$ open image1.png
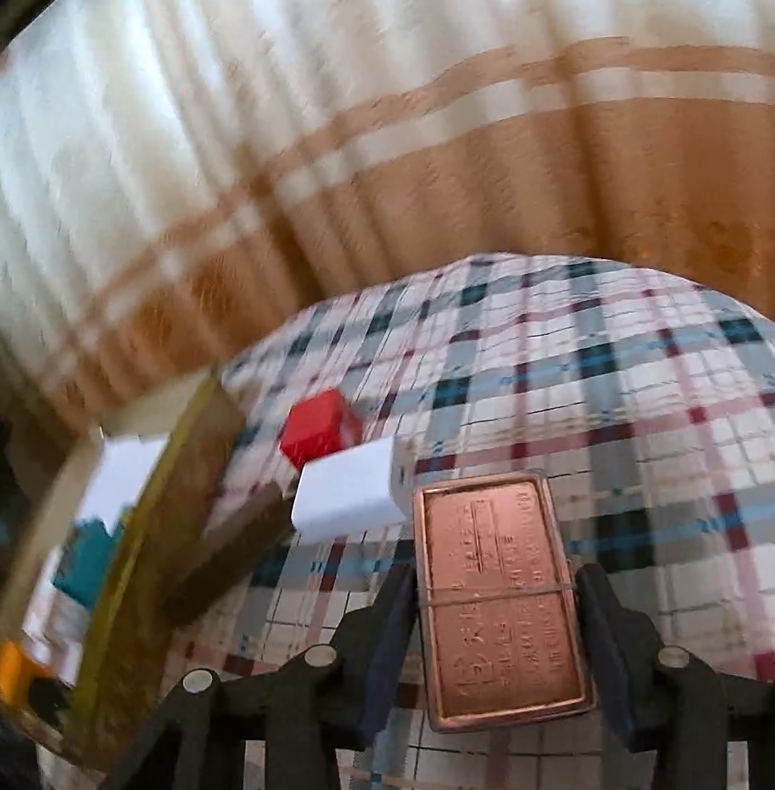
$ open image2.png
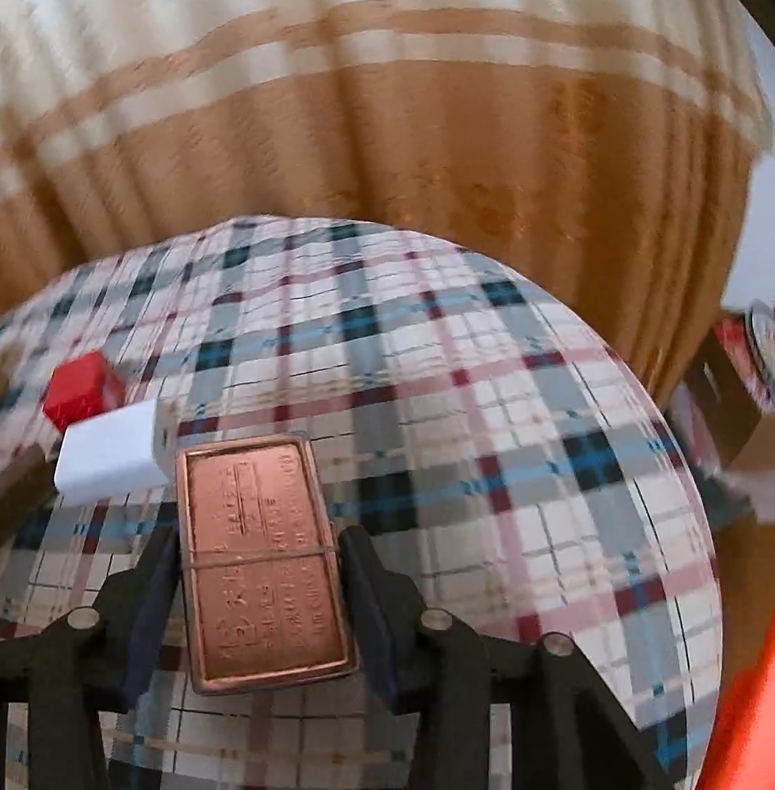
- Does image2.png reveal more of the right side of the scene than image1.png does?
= yes
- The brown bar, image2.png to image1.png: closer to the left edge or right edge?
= right edge
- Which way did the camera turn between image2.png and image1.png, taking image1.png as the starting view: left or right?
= right
